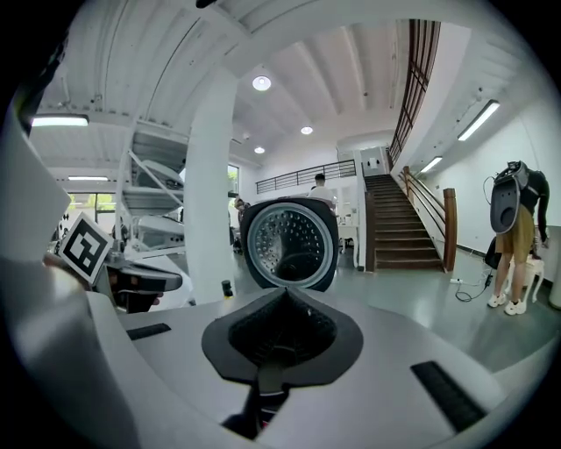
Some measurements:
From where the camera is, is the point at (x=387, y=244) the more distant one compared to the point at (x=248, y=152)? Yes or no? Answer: No.
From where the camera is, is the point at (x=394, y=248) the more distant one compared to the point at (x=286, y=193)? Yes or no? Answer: No.
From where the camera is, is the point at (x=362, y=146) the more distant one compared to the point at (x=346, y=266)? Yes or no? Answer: Yes.
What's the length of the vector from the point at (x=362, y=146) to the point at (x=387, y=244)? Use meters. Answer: 4.68 meters.
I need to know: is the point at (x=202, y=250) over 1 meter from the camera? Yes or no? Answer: No.
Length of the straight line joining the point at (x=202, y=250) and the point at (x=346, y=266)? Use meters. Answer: 2.35 meters.
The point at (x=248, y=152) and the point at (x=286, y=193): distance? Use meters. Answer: 3.15 meters.
